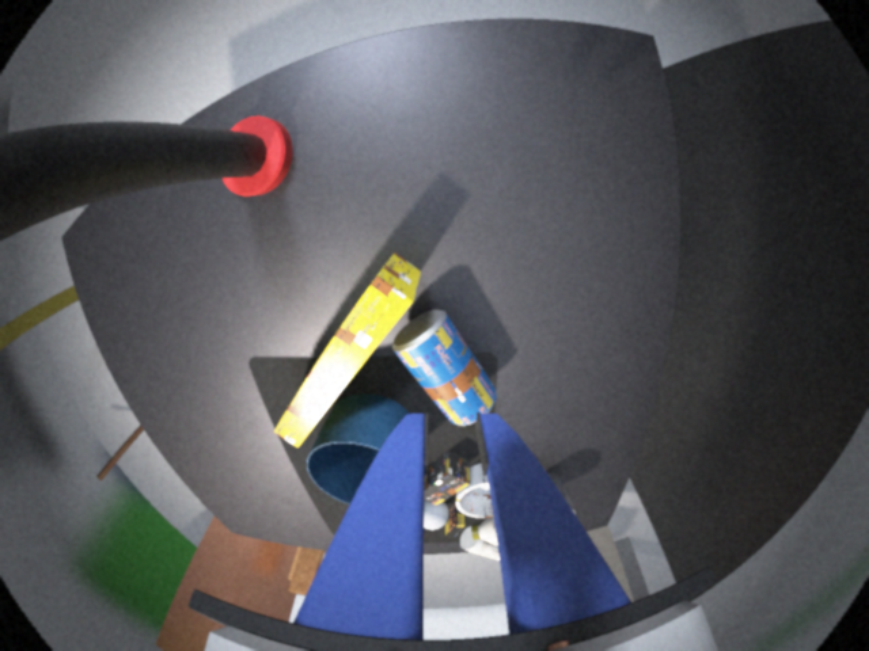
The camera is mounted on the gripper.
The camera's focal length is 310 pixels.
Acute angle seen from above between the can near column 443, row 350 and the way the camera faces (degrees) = 36 degrees
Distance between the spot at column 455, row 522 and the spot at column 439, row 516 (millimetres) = 43 mm
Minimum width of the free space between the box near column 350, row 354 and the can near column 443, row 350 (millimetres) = 19 mm
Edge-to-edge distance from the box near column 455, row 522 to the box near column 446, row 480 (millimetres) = 75 mm
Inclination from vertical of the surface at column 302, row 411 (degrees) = 90 degrees
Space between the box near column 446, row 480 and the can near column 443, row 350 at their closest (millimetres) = 100 mm
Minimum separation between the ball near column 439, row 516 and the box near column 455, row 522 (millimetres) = 11 mm
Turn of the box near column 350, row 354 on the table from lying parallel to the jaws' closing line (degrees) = 53 degrees
